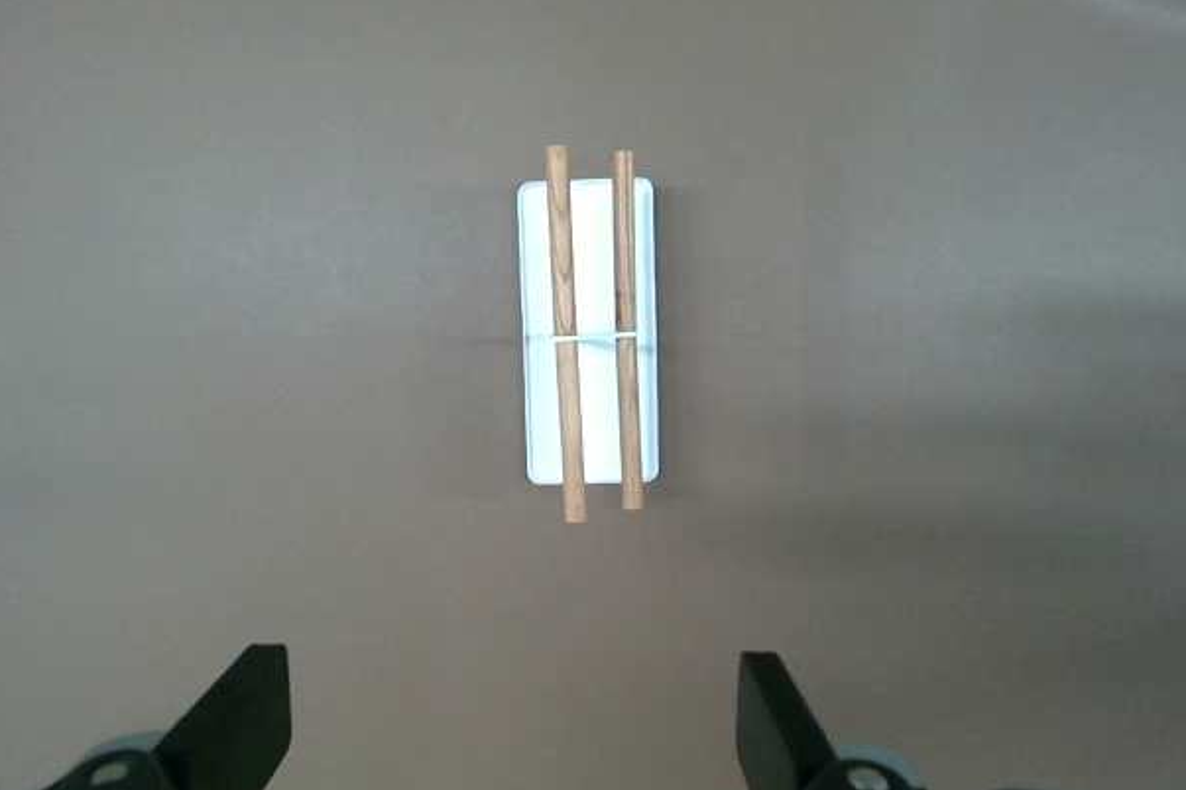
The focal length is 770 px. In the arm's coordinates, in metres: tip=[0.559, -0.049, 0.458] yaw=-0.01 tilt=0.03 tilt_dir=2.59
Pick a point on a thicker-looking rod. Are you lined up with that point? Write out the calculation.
Thicker-looking rod: at (565, 327)
Going straight down, the gripper lands at: (563, 466)
Gap right in the image ≈ 0.003 m
Gap up in the image ≈ 0.090 m
Image right, in the arm's axes = (cos(yaw), sin(yaw)) = (cos(-0.01), sin(-0.01)) = (1.000, -0.010)
Image up, in the arm's axes = (-sin(yaw), cos(yaw)) = (0.010, 1.000)
Move = gap right × image right + gap up × image up = 0.003 × (1.000, -0.010) + 0.090 × (0.010, 1.000) = (0.004, 0.090) m
Target = tip + move = (0.559, -0.049) + (0.004, 0.090) = (0.563, 0.041) m
Length of the move = √(0.004² + 0.090²) = 0.090 m
Lined up (within 0.02 m)? 0.090 ≥ 0.02, so no
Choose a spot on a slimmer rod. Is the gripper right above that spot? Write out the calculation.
Slimmer rod: at (626, 321)
Going straight down, the gripper lands at: (563, 466)
Gap right in the image ≈ 0.043 m
Gap up in the image ≈ 0.094 m
Image right, in the arm's axes = (cos(yaw), sin(yaw)) = (cos(-0.01), sin(-0.01)) = (1.000, -0.010)
Image up, in the arm's axes = (-sin(yaw), cos(yaw)) = (0.010, 1.000)
Move = gap right × image right + gap up × image up = 0.043 × (1.000, -0.010) + 0.094 × (0.010, 1.000) = (0.044, 0.094) m
Target = tip + move = (0.559, -0.049) + (0.044, 0.094) = (0.603, 0.045) m
Length of the move = √(0.044² + 0.094²) = 0.104 m
Lined up (within 0.02 m)? 0.104 ≥ 0.02, so no
